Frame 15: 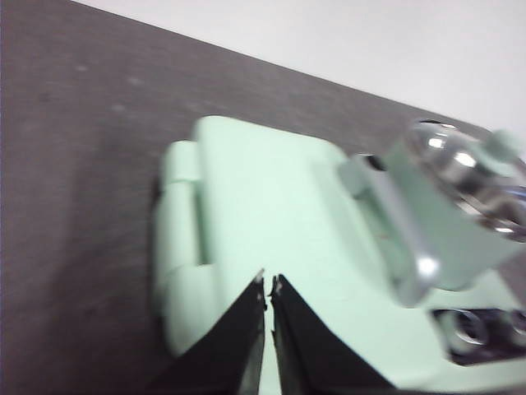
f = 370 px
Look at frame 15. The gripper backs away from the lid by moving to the left.
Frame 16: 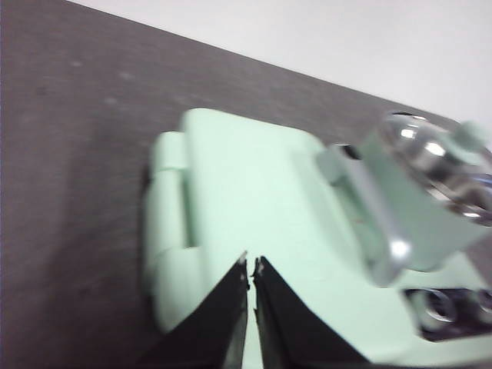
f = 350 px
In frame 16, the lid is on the right.
